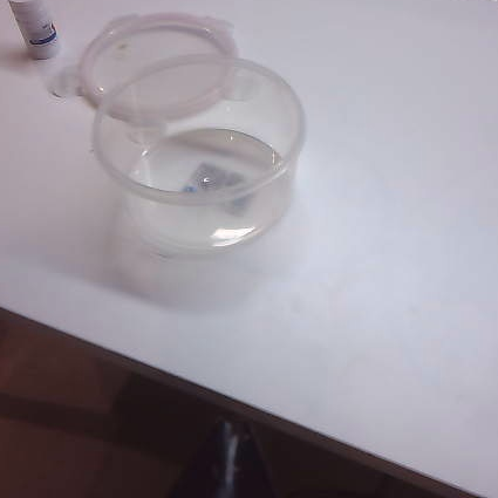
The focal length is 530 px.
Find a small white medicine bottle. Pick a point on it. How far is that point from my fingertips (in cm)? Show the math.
Where the fingertips would meet: at (228, 422), depth ≈ 9.6 cm
Small white medicine bottle: at (33, 24), depth ≈ 52.5 cm
Forward = object depth - fingertip depth = 52.5 - 9.6 = 42.9 cm
Right of the fingertips ≈ -23.2 cm
Down from the fingertips ≈ -22.5 cm
Straight-line distance = √(forward² + right² + down²) = √(42.9² + (-23.2)² + (-22.5)²) = 53.7 cm
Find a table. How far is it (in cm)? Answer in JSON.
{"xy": [459, 230], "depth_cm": 42.5}
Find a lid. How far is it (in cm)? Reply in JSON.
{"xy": [149, 47], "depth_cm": 57.2}
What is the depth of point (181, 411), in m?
1.060
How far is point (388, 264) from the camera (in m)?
0.405
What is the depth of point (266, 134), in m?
0.489
